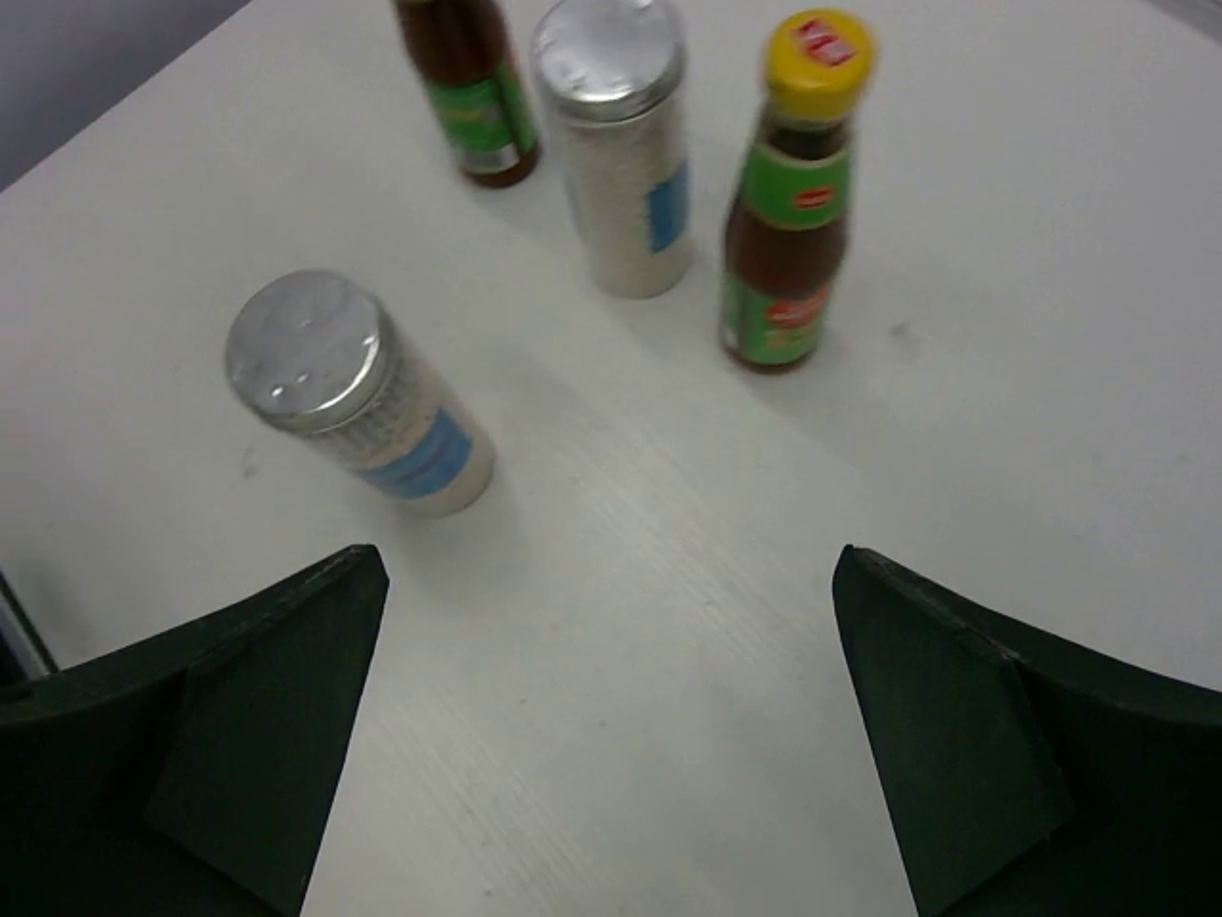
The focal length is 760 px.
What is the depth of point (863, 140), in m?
0.422
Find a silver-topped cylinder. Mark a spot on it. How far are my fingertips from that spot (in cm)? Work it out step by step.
Where the fingertips would meet: at (604, 561), depth ≈ 14.9 cm
Silver-topped cylinder: at (608, 58), depth ≈ 27.4 cm
Forward = object depth - fingertip depth = 27.4 - 14.9 = 12.5 cm
Right of the fingertips ≈ 0.1 cm
Down from the fingertips ≈ -16.7 cm
Total distance = √(forward² + right² + down²) = √(12.5² + 0.1² + (-16.7)²) = 20.9 cm
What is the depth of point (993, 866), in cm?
8.6
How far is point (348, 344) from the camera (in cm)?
25.0
